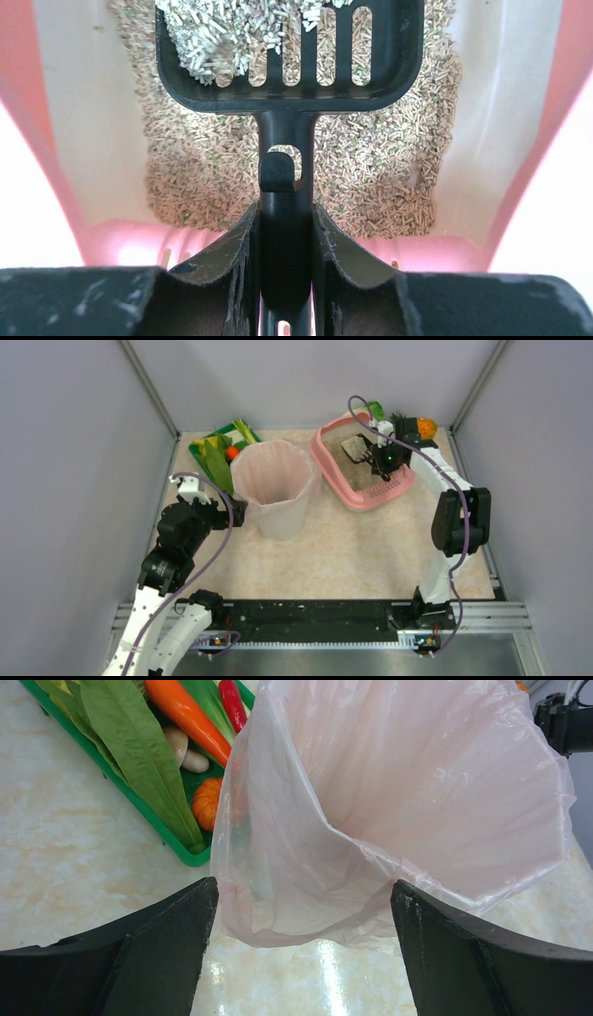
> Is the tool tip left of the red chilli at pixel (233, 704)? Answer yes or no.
No.
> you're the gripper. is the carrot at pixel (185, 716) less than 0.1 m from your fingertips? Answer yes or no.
No.
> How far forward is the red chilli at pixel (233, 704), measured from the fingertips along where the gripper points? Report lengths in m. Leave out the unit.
0.337
